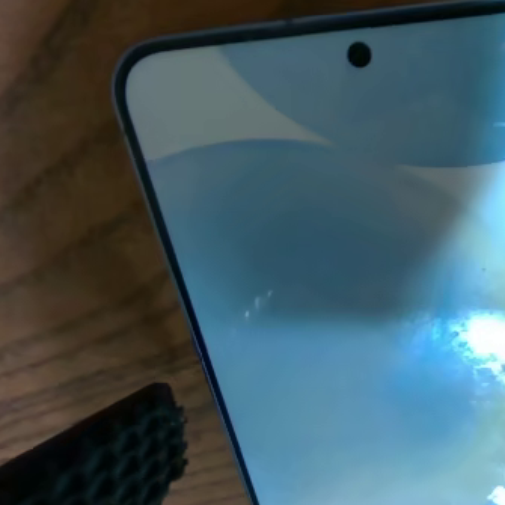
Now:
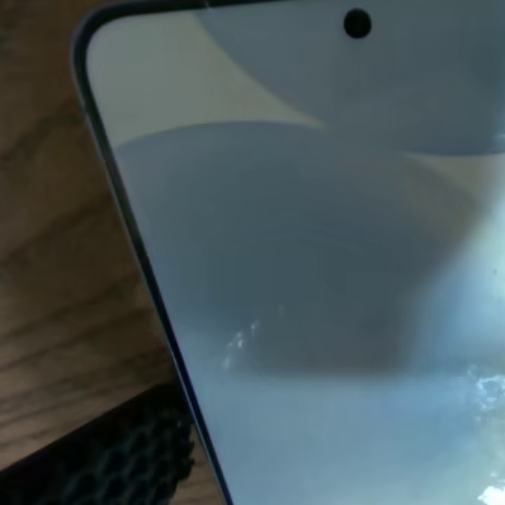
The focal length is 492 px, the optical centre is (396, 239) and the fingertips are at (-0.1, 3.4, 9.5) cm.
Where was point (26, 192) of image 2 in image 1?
[67, 202]
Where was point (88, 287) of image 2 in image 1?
[121, 287]
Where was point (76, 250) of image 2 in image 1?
[111, 254]
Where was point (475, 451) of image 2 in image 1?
[471, 434]
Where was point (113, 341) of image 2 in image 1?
[145, 337]
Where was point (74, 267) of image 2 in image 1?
[109, 269]
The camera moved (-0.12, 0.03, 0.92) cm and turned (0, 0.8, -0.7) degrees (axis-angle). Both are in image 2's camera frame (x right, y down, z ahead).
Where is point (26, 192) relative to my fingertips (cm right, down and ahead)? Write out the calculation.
In image 1: (67, 202)
Lens distortion: small
With the camera's turn undone = (67, 202) rotated by (0, -0.8, 0.7) degrees = (57, 198)
Shift in x = 57 - 26 = 31 px
Pixels from centre = 57 - 396 = -339 px
Depth = (focal length * move right - pixels from centre * move ahead) / shift = (492 * (-0.12) - (-339) * 0.92) / 31 = (-59.04 - (-311.88)) / 31 = 252.84 / 31 = 8.2 cm
Right of the camera = (x - centre x) * depth / focal length = (26 - 396) * 8.2 / 492 = -6.2 cm
Down from the camera = (y - centre y) * depth / focal length = (192 - 239) * 8.2 / 492 = -0.8 cm
From the fingertips = (right, down, depth) - fingertips = (-6.2, -0.8, 8.2) - (-0.1, 3.4, 9.5) = (-6.1, -4.2, -1.3) cm
If I closed now, would that point be between the fingertips? no
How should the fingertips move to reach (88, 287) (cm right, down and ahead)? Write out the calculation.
In image 1: (121, 287)
Lens distortion: small
With the camera's turn undone = (121, 287) rotated by (0, -0.8, 0.7) degrees = (111, 284)
Shift in x = 111 - 88 = 23 px
Pixels from centre = 111 - 396 = -285 px
Depth = (focal length * move right - pixels from centre * move ahead) / shift = (492 * (-0.12) - (-285) * 0.92) / 23 = (-59.04 - (-262.2)) / 23 = 203.16 / 23 = 8.8 cm
Right of the camera = (x - centre x) * depth / focal length = (88 - 396) * 8.8 / 492 = -5.5 cm
Down from the camera = (y - centre y) * depth / focal length = (287 - 239) * 8.8 / 492 = 0.9 cm
From the fingertips = (right, down, depth) - fingertips = (-5.5, 0.9, 8.8) - (-0.1, 3.4, 9.5) = (-5.4, -2.5, -0.7) cm
If I closed now, would that point be between the fingertips? no
